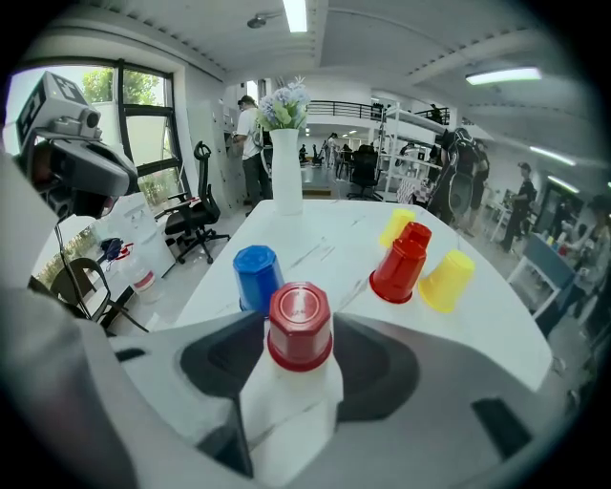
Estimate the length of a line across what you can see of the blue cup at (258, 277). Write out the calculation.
Physical size ≈ 8.6 cm
Edges: (253, 246), (265, 316)
Apparent size = √((265 − 253)² + (316 − 246)²) = 71 px
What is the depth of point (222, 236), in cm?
168.3
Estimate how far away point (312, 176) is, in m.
3.920
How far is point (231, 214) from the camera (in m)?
2.335
